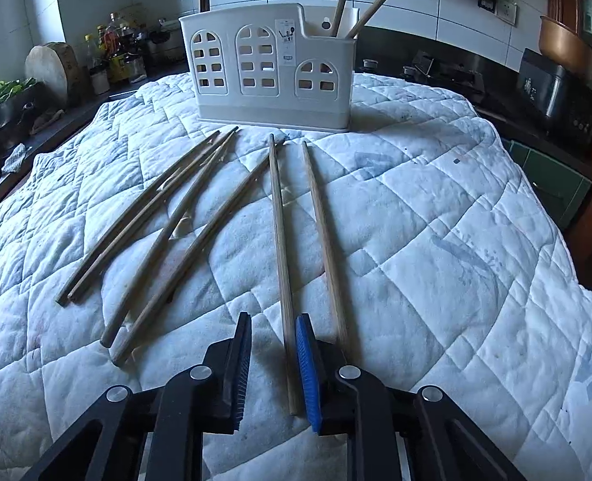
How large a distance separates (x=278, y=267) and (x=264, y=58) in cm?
21.6

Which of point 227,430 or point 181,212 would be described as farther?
point 181,212

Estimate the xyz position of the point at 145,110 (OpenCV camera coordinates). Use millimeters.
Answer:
(-249, -226, 379)

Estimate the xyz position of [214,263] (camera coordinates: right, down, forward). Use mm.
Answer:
(-50, 14, 162)

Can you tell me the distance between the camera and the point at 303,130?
0.941 feet

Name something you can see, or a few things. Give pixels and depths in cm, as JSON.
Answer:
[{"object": "white holder", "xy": [272, 79], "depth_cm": 25.2}, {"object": "quilt", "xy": [428, 235], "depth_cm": 18.1}]

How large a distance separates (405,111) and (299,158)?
215 mm

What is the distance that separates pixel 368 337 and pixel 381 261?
0.171 feet

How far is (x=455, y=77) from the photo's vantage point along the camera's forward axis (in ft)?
2.020

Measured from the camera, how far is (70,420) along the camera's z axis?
0.085 m

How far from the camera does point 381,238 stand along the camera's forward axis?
0.582 ft

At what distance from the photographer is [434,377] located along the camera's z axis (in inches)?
4.52

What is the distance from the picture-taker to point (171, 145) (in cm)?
27.0

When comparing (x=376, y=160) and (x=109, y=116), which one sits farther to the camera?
(x=109, y=116)

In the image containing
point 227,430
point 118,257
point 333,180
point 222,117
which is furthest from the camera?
point 222,117

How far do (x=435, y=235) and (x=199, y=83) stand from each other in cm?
29.8

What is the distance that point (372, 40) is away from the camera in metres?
0.806

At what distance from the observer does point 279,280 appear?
15.3cm
